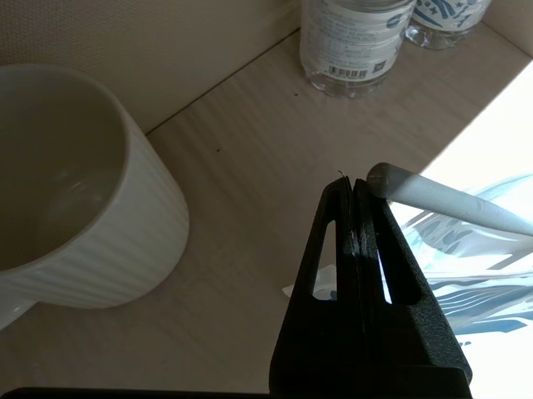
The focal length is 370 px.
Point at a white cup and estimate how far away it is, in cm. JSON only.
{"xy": [76, 219], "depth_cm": 21.3}
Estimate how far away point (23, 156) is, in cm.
17.8
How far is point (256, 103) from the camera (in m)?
0.259
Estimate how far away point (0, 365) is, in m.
0.186
